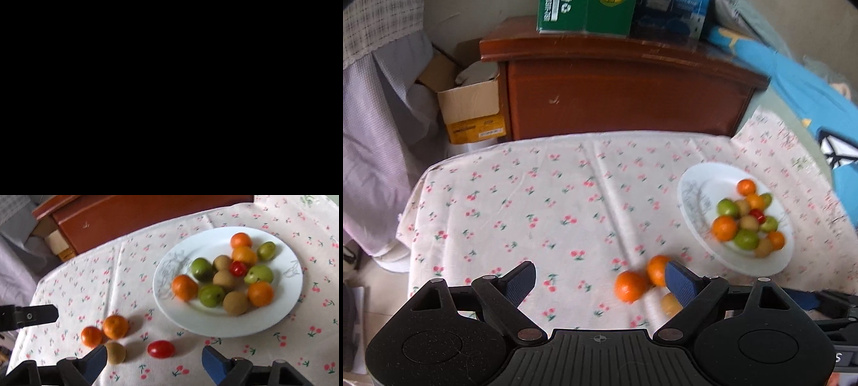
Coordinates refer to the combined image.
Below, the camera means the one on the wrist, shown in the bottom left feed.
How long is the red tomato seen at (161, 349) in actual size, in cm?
3.2 centimetres
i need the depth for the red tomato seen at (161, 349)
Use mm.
203 millimetres
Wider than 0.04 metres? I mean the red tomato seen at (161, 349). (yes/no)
No
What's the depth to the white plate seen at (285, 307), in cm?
17.5 centimetres
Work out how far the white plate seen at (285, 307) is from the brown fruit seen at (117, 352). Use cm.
19.4 centimetres
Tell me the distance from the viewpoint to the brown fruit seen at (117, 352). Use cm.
21.7 centimetres
